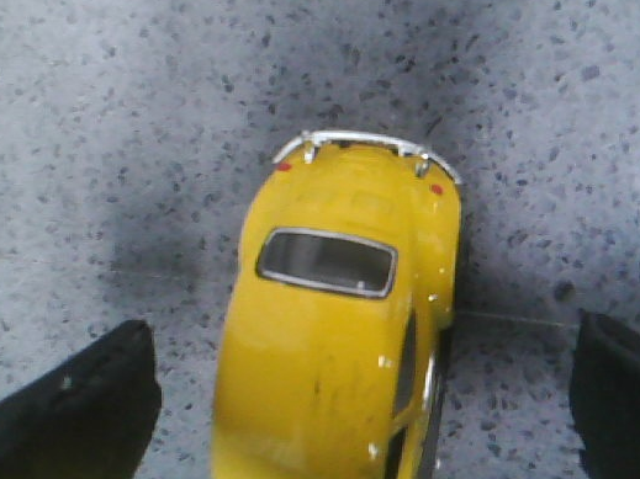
Do the fingers need to come up or go down in the wrist cam's view to aim at the yellow beetle @ [334, 366]?
1) down
2) up
-> 2
How far across, left or right, is the yellow beetle @ [334, 366] from the jaws?
-> Left 4 mm
